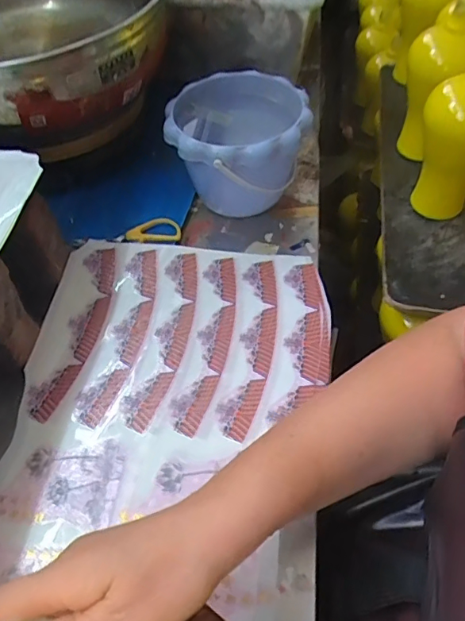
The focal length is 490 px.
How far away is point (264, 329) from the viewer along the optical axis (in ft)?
1.59

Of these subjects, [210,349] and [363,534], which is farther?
[210,349]

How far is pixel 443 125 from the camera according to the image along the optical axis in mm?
530

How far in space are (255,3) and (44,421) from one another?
0.53 meters

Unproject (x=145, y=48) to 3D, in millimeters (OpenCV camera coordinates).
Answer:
(-87, -260, 489)

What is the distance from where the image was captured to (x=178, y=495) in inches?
15.42

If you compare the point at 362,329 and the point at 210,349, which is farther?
the point at 362,329

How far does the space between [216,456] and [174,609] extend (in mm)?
172

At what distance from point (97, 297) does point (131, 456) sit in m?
0.18

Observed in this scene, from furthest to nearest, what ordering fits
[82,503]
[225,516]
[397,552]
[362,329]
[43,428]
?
1. [362,329]
2. [43,428]
3. [82,503]
4. [397,552]
5. [225,516]

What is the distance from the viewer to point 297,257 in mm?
537

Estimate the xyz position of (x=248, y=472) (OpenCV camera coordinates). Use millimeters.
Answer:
(9, 93, 282)

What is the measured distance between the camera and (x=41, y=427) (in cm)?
43.6

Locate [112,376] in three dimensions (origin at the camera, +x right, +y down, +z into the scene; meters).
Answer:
(-0.114, 0.062, 0.465)

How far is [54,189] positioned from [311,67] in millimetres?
446

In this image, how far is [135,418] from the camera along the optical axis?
17.04 inches

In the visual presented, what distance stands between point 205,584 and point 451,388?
7.44 inches

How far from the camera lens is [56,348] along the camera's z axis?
48.3 cm

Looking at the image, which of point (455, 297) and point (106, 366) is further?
point (455, 297)

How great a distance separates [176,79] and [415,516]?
1.937ft

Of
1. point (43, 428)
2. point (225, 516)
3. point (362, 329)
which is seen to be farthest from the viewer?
point (362, 329)

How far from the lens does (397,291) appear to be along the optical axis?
1.969 feet

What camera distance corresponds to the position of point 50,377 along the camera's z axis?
0.46 meters
